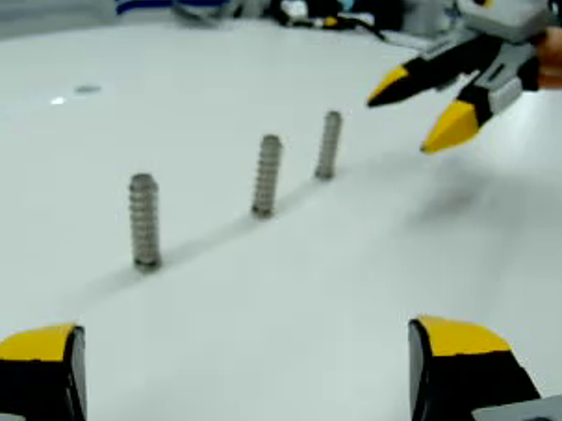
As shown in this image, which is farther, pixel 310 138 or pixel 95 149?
pixel 310 138

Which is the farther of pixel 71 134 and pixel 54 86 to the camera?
pixel 54 86

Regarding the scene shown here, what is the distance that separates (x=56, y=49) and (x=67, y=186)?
590 millimetres

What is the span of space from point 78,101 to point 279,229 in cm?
32.3

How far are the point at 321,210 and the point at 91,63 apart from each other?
1.707 ft

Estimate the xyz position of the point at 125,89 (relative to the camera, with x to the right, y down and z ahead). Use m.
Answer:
(-0.206, -0.156, 0.474)

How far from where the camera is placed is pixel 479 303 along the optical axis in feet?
0.720

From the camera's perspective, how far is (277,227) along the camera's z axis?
0.873 ft

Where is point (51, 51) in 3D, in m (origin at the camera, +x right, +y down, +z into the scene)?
(-0.466, -0.311, 0.651)

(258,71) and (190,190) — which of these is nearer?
(190,190)

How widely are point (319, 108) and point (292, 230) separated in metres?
0.273

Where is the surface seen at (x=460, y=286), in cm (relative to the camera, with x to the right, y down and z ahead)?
(11.5, 5.2, 23.1)

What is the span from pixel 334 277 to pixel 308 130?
23.1cm

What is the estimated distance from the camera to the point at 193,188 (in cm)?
29.3

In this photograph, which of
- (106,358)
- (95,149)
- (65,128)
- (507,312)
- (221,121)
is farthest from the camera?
(221,121)

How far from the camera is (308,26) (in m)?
1.289

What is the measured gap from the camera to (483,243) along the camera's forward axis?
274mm

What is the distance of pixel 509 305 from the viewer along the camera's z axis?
21.8cm

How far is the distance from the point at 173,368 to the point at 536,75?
31.9 cm

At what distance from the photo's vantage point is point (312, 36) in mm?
1132

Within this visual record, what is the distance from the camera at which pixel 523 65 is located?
0.247 meters

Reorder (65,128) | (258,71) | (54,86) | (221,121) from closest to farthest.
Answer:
(65,128), (221,121), (54,86), (258,71)

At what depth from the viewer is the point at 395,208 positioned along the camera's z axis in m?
0.306
